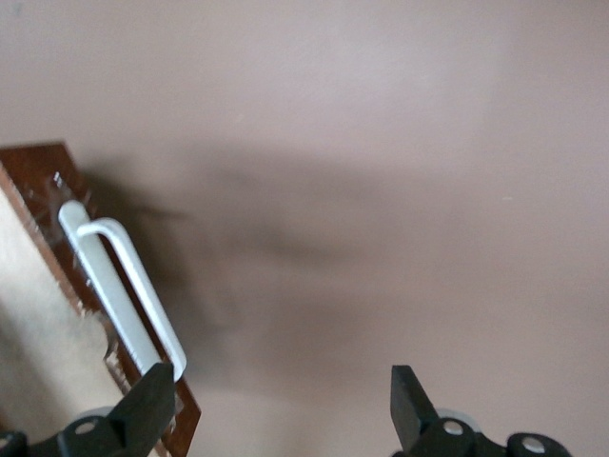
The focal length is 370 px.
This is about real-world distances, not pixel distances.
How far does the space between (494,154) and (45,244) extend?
1.494ft

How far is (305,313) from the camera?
1.709 feet

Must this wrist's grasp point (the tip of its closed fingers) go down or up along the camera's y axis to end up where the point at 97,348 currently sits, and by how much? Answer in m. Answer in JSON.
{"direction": "down", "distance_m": 0.051}

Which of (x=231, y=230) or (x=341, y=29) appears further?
(x=231, y=230)

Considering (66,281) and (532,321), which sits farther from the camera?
(532,321)

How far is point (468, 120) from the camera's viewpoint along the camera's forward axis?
417mm

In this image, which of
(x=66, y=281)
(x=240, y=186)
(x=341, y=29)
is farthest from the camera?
(x=240, y=186)

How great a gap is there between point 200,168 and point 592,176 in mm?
466

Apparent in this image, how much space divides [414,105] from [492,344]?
348 mm

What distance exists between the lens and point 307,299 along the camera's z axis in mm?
513

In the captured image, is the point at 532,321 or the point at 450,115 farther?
the point at 532,321

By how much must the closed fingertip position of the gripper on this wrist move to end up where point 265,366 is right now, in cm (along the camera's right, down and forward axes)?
(-5.0, 14.8, 39.2)

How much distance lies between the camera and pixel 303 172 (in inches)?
17.75

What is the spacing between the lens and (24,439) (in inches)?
3.75

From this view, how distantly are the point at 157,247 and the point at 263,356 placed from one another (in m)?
0.221

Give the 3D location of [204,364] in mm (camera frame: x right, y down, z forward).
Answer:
(-157, 199, 560)

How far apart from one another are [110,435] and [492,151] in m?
0.449

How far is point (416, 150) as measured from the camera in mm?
433

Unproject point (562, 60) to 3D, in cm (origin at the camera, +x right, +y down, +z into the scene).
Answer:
(27.2, -18.4, 39.0)

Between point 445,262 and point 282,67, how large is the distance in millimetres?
313

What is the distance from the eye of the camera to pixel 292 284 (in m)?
0.505

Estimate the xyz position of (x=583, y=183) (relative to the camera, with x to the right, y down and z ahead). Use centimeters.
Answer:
(32.6, -5.9, 43.2)

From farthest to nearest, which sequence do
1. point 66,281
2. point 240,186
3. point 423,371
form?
point 423,371, point 240,186, point 66,281

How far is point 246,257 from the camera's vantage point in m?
0.495

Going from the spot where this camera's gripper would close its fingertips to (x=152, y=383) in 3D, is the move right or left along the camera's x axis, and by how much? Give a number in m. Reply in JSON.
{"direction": "left", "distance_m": 0.041}

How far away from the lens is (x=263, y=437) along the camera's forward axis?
608mm

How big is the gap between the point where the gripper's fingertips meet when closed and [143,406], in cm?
6.1
